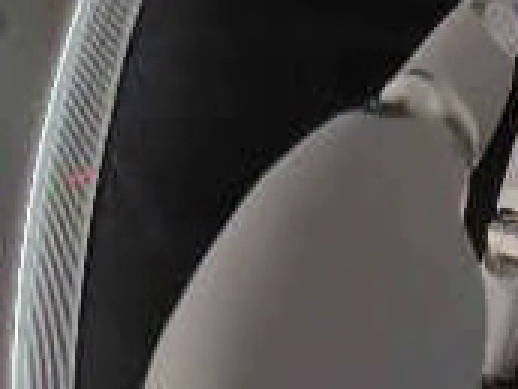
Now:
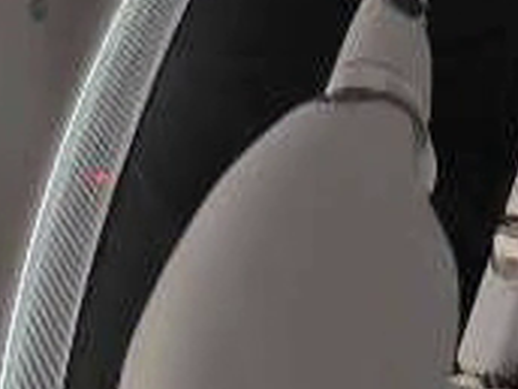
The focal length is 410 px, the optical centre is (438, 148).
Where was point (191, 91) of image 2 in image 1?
[160, 70]
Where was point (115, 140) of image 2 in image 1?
[91, 136]
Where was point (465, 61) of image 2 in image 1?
out of view
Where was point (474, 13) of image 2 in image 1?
out of view
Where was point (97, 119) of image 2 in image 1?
[71, 119]
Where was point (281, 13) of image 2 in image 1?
out of view
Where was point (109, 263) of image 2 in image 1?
[101, 261]
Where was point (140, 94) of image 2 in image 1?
[110, 85]
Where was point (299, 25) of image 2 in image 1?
out of view
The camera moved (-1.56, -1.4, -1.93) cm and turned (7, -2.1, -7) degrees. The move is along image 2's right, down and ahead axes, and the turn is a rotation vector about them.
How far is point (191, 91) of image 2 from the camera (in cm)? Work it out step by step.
In image 1: (160, 70)
Lens distortion: too large to triangulate
Estimated depth ≈ 121.1 cm
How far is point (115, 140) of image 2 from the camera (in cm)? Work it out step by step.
In image 1: (91, 136)
Lens distortion: too large to triangulate
Estimated depth ≈ 124.5 cm
